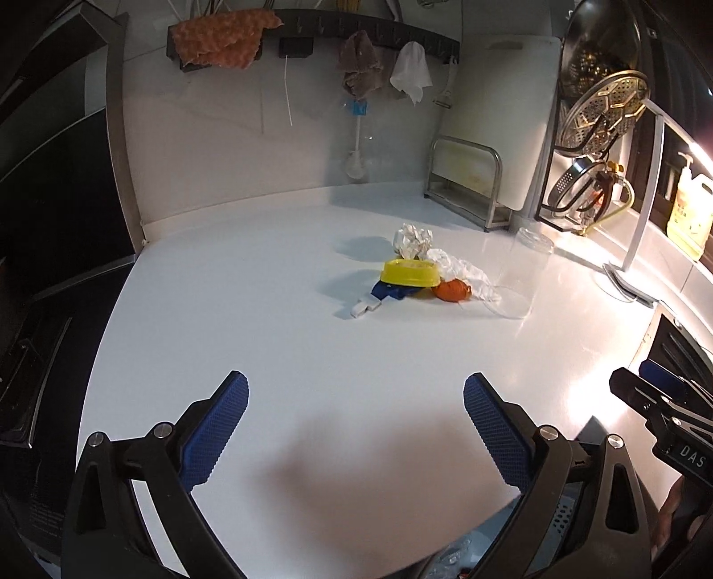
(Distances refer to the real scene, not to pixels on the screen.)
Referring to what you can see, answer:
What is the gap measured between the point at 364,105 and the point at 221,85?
287mm

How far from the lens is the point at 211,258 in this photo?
0.382m

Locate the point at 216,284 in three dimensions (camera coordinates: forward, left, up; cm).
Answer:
(32.9, 18.6, 1.7)

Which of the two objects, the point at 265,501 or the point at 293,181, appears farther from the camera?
the point at 293,181

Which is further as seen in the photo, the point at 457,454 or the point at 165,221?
the point at 165,221

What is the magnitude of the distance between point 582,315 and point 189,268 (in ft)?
1.951

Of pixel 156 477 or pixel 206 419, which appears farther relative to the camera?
pixel 206 419

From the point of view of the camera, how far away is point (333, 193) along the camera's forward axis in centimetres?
56.3

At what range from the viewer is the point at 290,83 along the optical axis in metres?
0.390

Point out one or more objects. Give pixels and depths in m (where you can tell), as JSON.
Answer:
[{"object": "white counter", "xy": [267, 311], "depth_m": 0.292}, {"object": "crumpled clear plastic bag", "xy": [463, 271]}, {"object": "orange scrap", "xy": [452, 290], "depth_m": 0.306}, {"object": "yellow tub", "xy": [411, 272], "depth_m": 0.293}, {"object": "crumpled paper ball", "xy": [412, 238], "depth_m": 0.370}, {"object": "blue wrapper", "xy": [388, 291], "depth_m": 0.314}]

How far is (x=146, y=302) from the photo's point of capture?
29.4 centimetres

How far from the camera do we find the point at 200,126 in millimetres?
374

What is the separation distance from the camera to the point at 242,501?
0.136m

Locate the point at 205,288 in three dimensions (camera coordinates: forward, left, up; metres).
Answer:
(0.321, 0.198, 0.012)

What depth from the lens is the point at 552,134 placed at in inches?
13.86

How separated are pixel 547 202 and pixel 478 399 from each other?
1.825 ft

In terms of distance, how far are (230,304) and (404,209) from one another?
16.16 inches

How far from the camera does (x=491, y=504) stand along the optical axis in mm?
135
